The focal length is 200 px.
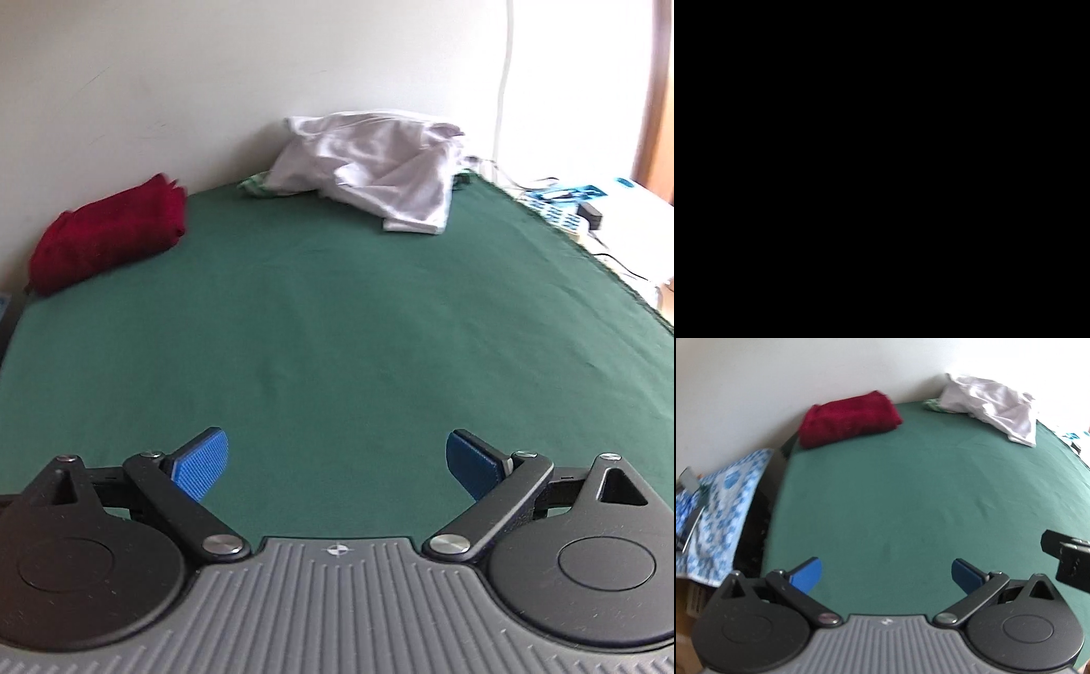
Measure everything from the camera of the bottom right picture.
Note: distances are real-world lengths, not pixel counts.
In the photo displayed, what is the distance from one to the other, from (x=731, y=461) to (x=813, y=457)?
459 millimetres

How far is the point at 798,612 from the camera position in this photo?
0.208 ft

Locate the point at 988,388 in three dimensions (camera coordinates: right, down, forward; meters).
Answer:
(0.307, -0.351, 0.457)

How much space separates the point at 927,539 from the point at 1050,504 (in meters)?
0.249

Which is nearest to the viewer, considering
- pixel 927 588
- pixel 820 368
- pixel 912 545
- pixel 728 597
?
pixel 728 597

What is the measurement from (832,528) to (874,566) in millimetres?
93

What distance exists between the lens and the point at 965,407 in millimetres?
474

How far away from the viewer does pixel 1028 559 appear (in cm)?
21.9

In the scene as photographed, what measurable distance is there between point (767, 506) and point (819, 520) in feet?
1.574

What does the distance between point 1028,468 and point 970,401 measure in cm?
25.3

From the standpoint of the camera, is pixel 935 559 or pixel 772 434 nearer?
pixel 935 559

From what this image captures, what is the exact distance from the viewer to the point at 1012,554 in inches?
9.04

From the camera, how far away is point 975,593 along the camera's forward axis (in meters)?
0.072

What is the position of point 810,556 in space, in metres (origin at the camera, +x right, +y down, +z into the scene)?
(-0.105, 0.072, 0.271)

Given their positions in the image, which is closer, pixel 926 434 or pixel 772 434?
pixel 926 434

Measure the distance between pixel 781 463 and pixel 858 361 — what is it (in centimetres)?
44.3

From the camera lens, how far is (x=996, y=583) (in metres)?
0.078

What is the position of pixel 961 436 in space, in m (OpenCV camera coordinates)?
(0.183, -0.165, 0.425)

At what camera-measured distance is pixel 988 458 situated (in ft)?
1.192

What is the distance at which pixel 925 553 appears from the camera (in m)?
0.254

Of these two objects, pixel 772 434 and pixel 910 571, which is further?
pixel 772 434

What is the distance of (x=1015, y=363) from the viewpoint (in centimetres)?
47.8

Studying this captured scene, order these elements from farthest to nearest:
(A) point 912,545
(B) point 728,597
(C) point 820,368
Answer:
(C) point 820,368 > (A) point 912,545 > (B) point 728,597
